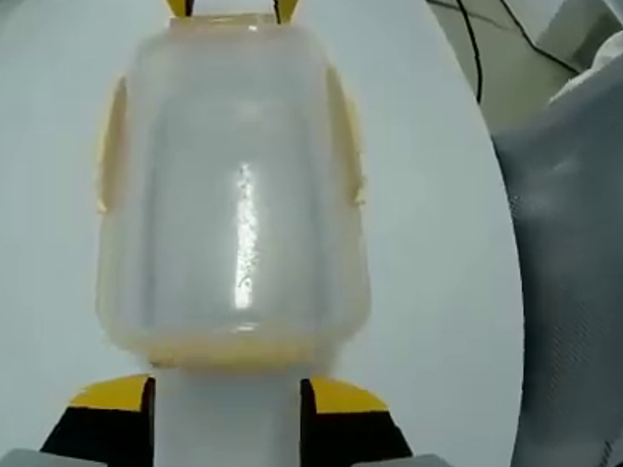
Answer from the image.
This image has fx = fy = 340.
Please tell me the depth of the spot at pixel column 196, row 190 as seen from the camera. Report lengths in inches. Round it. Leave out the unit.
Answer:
8
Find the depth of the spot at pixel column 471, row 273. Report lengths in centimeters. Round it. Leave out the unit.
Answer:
22
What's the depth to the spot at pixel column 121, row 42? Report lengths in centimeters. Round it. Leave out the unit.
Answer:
23
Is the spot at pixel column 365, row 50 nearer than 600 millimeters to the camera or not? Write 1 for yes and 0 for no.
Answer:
1
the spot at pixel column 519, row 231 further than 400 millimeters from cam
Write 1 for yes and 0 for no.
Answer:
0
